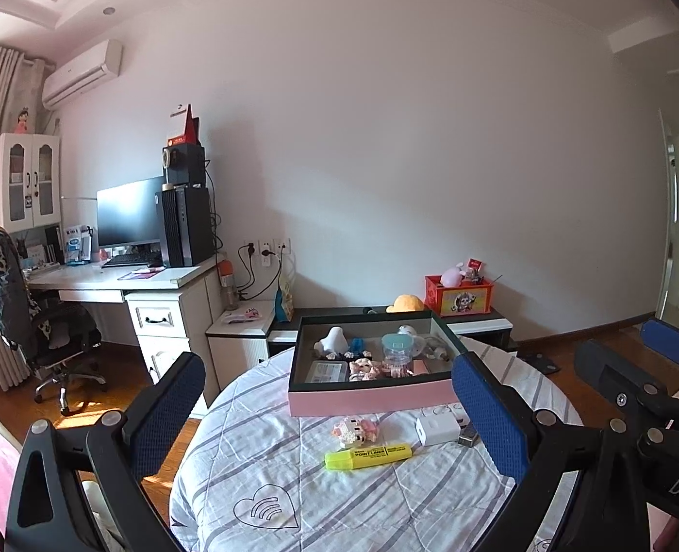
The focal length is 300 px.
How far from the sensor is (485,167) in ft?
4.703

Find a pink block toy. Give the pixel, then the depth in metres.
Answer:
(354, 431), 0.321 metres

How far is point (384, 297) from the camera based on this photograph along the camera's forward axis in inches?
62.77

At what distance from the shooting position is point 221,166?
1.421 m

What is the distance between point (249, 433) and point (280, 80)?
5.223 ft

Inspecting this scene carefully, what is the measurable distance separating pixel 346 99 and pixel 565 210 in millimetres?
1511

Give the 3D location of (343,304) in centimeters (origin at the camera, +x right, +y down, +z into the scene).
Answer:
(2.4, 15.3, 160.1)

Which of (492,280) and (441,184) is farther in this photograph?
(492,280)

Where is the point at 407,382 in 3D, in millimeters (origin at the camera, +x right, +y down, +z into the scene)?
(92, 143, 376)

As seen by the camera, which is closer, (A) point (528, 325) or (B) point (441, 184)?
(B) point (441, 184)

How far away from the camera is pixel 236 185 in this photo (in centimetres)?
144.7

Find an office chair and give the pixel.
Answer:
(41, 332)

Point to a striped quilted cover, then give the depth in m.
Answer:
(332, 521), 0.215 m

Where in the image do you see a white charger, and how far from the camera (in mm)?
(437, 430), 317 mm

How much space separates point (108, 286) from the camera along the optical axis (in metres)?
1.019

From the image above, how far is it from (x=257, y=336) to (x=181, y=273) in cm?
42.0

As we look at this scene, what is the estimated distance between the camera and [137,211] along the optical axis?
4.304 ft

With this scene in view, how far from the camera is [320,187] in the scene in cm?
145.9

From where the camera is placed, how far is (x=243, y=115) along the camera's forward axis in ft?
4.463

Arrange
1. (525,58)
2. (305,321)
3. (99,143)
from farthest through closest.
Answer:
(99,143)
(525,58)
(305,321)

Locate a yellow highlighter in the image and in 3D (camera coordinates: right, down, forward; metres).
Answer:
(367, 457), at (0.034, 0.204, 0.292)

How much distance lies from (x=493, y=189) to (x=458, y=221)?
0.294 metres
